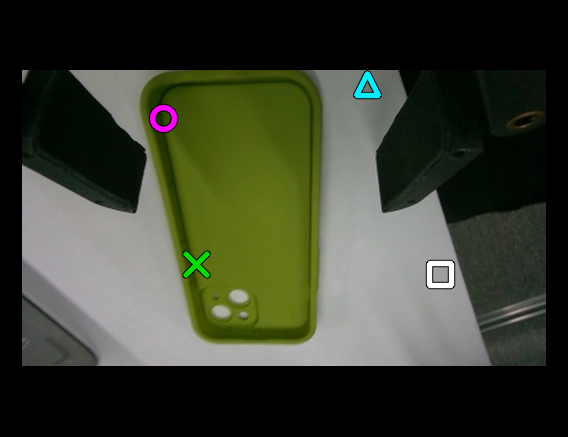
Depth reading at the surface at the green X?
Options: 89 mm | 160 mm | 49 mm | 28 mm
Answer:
160 mm
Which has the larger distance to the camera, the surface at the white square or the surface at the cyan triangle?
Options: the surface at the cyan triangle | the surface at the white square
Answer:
the surface at the white square
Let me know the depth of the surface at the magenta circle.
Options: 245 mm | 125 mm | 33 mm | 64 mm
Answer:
125 mm
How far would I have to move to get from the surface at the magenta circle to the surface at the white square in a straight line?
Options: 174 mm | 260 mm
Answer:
174 mm
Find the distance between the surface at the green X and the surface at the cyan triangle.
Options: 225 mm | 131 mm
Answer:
131 mm
